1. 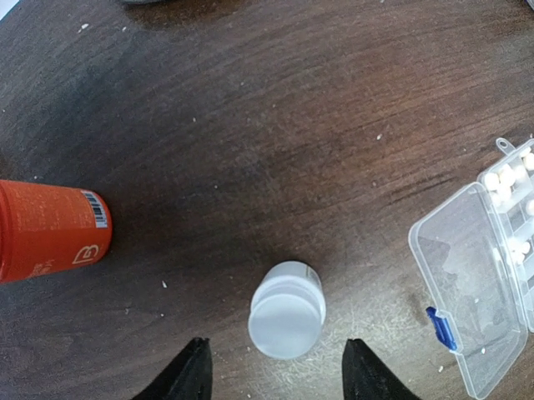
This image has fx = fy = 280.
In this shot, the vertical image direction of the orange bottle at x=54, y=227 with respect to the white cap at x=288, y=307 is up.
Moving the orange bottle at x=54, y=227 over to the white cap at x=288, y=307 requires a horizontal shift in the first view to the right.
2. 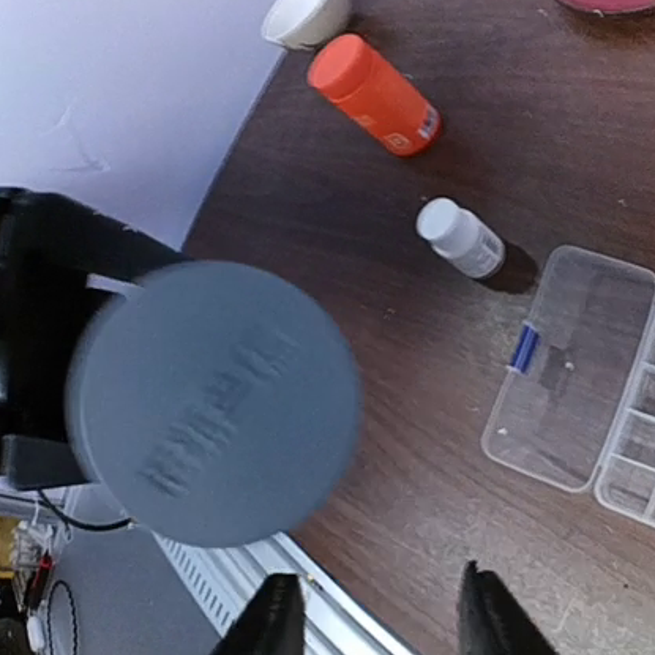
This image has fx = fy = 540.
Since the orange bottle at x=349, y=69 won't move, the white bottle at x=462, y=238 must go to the left in the image to meet it.
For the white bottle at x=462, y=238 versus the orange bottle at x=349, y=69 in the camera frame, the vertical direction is down.
